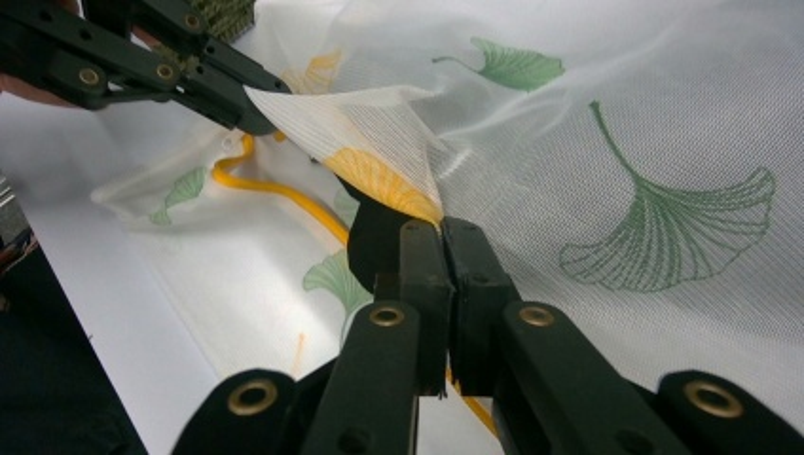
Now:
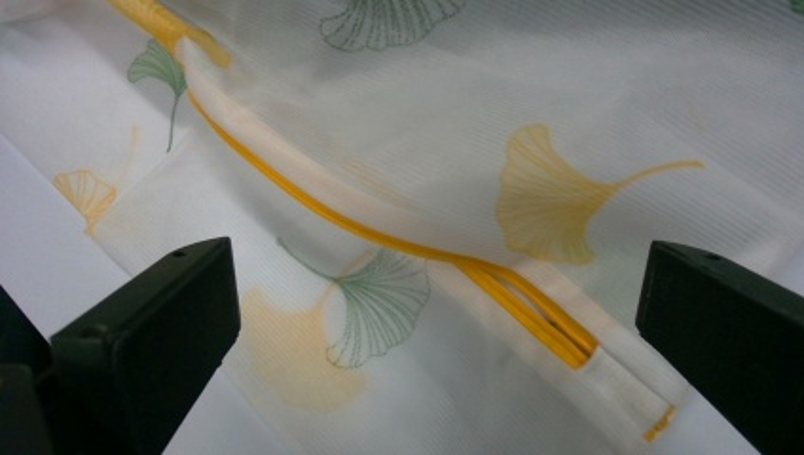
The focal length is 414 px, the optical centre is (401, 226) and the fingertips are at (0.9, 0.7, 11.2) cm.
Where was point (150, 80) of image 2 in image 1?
[321, 291]
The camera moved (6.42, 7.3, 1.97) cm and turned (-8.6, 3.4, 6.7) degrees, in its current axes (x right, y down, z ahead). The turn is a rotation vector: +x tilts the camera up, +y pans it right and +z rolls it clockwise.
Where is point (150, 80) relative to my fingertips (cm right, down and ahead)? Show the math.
Same point in image 1: (321, 291)
Lens distortion: small
Corrected for the turn = (321, 291) rotated by (8.6, -3.4, -6.7) degrees = (301, 239)
Parallax in y = 239 - 80 = 159 px
Pixels from centre = 239 - 226 = 13 px
Depth = (focal length * move down - pixels from centre * move ahead) / parallax = (414 * 7.3 - 13 * 1.97) / 159 = (3022.2 - 25.61) / 159 = 2996.59 / 159 = 18.8 cm
Right of the camera = (x - centre x) * depth / focal length = (150 - 401) * 18.8 / 414 = -11.4 cm
Down from the camera = (y - centre y) * depth / focal length = (80 - 226) * 18.8 / 414 = -6.6 cm
Offset = (right, down, depth) - fingertips = (-11.4, -6.6, 18.8) - (0.9, 0.7, 11.2) = (-12.3, -7.3, 7.6) cm
Would the fingertips close on that exact spot? no
